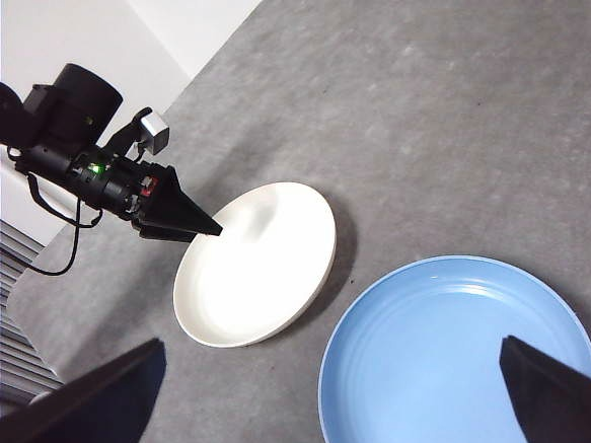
> Say the move that gets the fingers lined up with the blue plate at pixel (418, 413). Give it in cm.
right: 6.3, down: 17.0
> From the tips of the fingers, how far forward along the approach axis is the blue plate at pixel (418, 413)? Give it in cm.
16.8
> Does the white plate at pixel (248, 279) lie left or right of the jaws?
left
> What's the forward offset of the white plate at pixel (248, 279) from the fingertips along the tool axis? Give it in cm.
34.4
